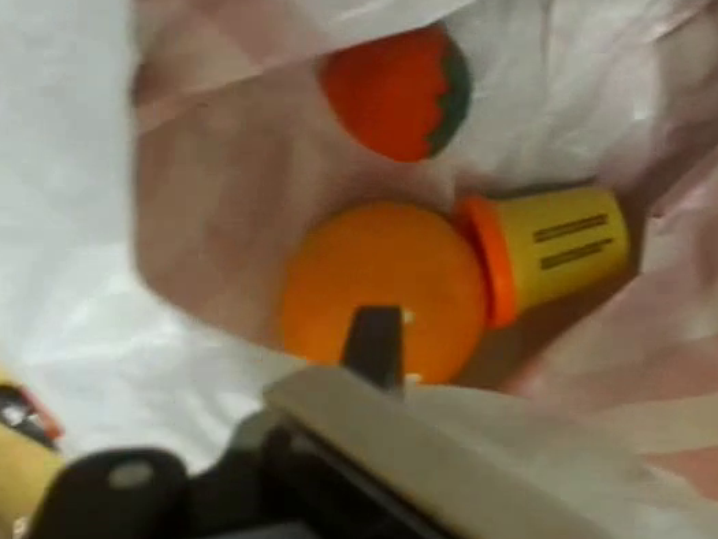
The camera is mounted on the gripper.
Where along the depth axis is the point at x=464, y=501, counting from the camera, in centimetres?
9.5 centimetres.

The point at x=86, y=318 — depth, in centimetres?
22.0 centimetres.

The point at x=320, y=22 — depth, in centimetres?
32.0 centimetres.

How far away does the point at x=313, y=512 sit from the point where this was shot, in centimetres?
10.6 centimetres.

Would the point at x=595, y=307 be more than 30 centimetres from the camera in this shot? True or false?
True.

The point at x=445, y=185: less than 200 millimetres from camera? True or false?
False.

